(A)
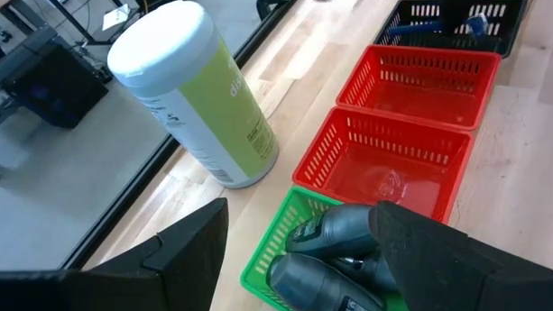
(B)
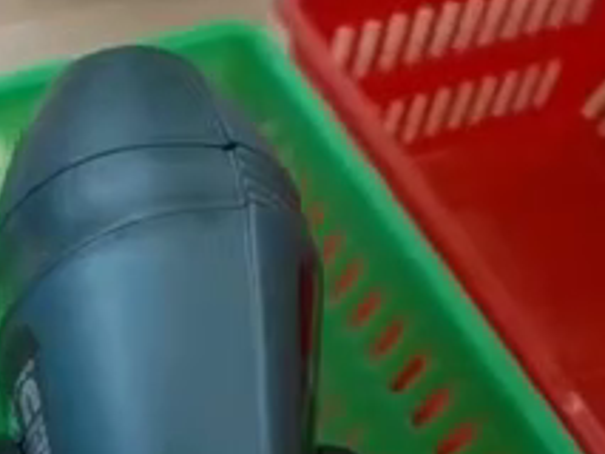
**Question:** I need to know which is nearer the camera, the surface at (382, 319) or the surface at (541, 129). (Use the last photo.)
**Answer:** surface at (382, 319)

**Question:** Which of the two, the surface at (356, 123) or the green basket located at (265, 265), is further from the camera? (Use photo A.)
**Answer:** surface at (356, 123)

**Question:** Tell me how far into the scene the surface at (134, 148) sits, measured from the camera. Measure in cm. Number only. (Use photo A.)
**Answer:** 202.9

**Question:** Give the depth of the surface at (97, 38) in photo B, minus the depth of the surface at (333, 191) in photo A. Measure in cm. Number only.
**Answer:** -9.3

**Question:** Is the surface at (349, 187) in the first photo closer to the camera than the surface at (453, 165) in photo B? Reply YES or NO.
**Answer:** NO

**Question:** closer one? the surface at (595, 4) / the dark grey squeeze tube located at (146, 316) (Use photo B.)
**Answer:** dark grey squeeze tube located at (146, 316)

